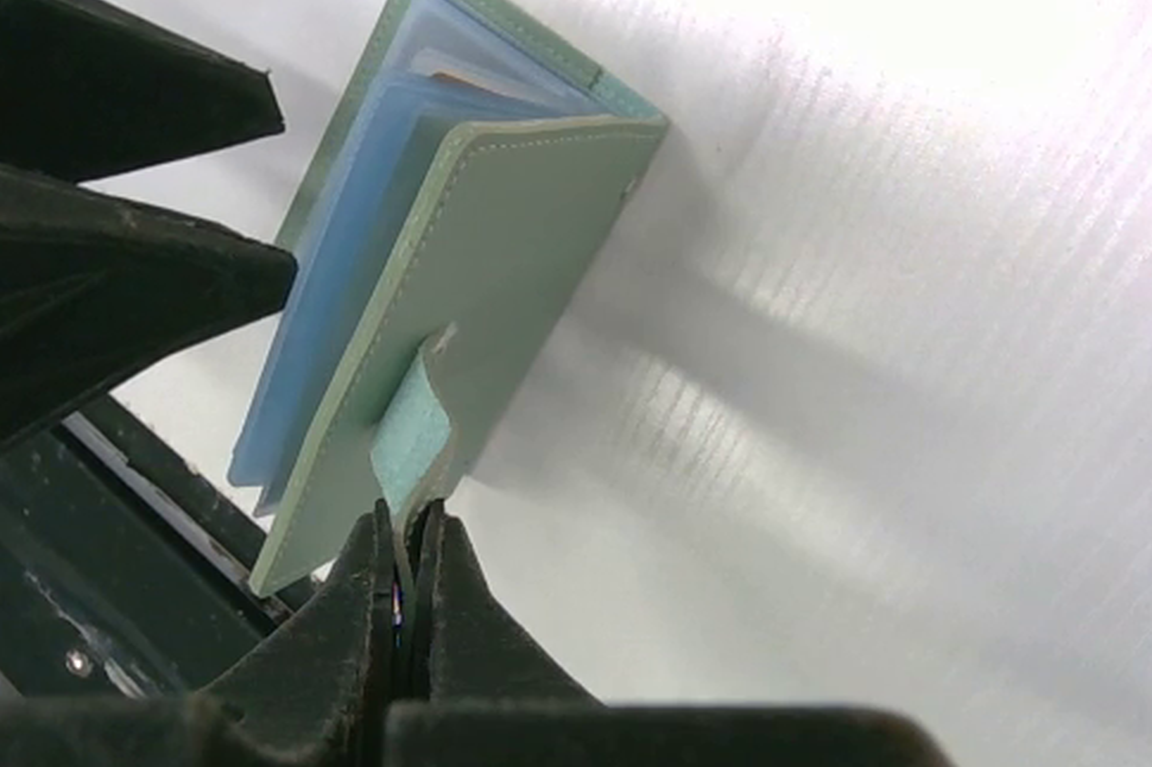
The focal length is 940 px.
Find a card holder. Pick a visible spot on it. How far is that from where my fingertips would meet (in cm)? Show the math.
Where the fingertips would meet: pixel (417, 539), depth: about 14.9 cm
Card holder: pixel (526, 186), depth: about 16.0 cm
Forward = object depth - fingertip depth = 16.0 - 14.9 = 1.1 cm
Right of the fingertips: about 1.8 cm
Down from the fingertips: about -5.9 cm
Total distance = sqrt(forward^2 + right^2 + down^2) = sqrt(1.1^2 + 1.8^2 + (-5.9)^2) = 6.3 cm
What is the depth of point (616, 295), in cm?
21.3
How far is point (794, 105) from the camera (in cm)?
18.4
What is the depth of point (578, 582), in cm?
23.2
